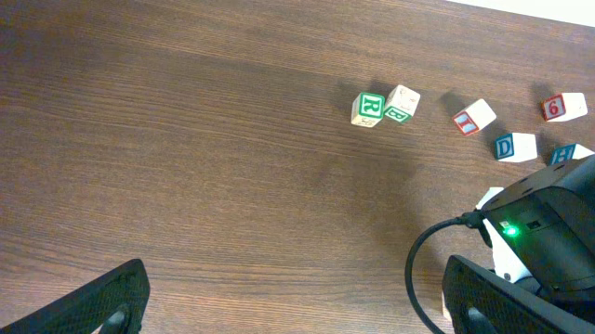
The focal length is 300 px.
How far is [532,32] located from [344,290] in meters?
0.463

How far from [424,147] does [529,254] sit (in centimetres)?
23.1

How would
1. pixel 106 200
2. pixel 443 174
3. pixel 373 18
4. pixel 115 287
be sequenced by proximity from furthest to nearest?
pixel 373 18
pixel 443 174
pixel 106 200
pixel 115 287

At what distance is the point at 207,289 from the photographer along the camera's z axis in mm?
325

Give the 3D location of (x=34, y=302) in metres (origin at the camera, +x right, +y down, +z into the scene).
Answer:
(-0.267, 0.137, 0.303)

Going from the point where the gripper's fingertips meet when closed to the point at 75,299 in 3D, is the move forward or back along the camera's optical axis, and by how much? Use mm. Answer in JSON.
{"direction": "back", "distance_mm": 29}

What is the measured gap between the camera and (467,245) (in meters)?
0.368

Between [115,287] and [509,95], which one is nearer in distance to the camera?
[115,287]

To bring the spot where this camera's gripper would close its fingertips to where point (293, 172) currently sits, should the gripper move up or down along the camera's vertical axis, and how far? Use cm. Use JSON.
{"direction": "up", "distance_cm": 2.8}

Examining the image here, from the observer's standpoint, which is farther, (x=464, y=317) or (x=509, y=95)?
(x=509, y=95)

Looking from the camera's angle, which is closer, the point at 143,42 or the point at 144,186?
the point at 144,186

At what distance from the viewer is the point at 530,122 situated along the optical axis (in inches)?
16.27

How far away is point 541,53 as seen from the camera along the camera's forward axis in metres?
0.439

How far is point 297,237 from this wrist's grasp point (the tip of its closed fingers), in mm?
256

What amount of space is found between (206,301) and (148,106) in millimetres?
234

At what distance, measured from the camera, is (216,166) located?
1.156 ft

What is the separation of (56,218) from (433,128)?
0.456 meters

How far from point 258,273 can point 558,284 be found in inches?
10.16

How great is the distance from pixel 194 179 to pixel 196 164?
0.69 inches

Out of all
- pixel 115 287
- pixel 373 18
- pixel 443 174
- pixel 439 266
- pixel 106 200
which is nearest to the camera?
pixel 115 287

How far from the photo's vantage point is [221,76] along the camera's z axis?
37.5 cm

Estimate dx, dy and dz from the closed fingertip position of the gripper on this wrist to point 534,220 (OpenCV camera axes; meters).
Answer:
(0.130, -0.005, 0.068)

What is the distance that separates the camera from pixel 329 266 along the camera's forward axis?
1.130 ft

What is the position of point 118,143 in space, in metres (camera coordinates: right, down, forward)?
(-0.207, -0.028, 0.345)

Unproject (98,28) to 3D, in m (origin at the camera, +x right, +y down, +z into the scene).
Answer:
(-0.248, -0.173, 0.369)

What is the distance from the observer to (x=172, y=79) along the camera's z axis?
367 millimetres

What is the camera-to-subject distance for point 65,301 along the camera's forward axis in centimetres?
6.6
